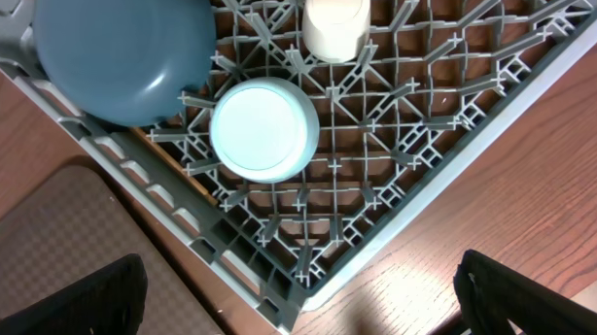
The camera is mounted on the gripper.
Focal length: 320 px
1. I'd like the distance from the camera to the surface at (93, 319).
7.3 cm.
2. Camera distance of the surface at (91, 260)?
45.1 cm.
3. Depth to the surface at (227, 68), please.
34.0 cm.
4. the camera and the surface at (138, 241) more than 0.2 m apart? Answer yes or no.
Yes.
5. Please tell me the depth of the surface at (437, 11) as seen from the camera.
36.2 cm.
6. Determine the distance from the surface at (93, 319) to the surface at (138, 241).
41.2 cm.
